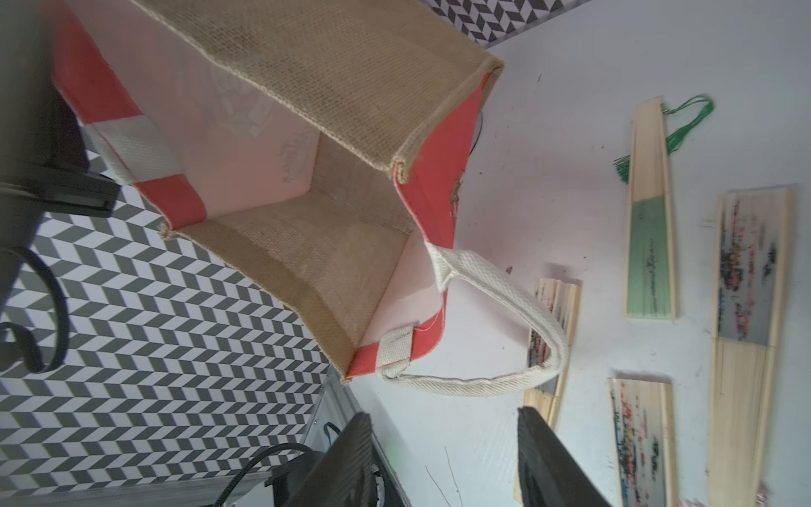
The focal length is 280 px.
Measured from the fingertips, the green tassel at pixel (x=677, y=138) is 0.320 meters away.
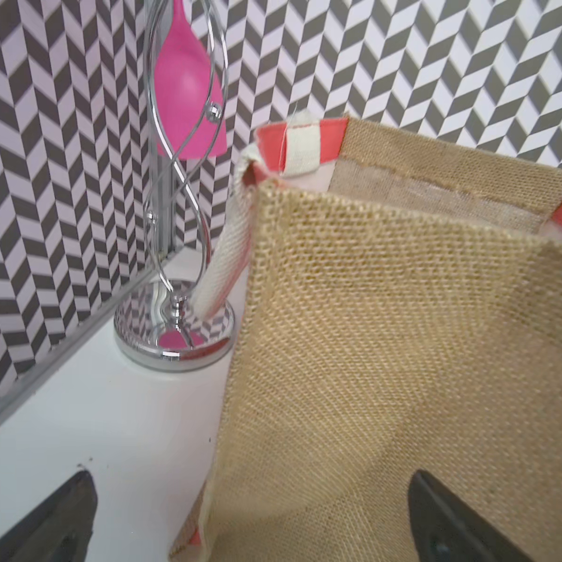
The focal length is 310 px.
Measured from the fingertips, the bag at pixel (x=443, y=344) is 0.088 meters away.
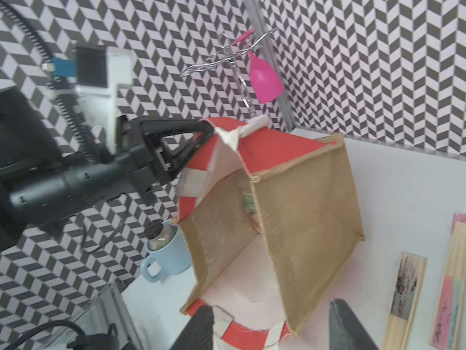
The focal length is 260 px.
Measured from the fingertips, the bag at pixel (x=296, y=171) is 0.225 meters away.
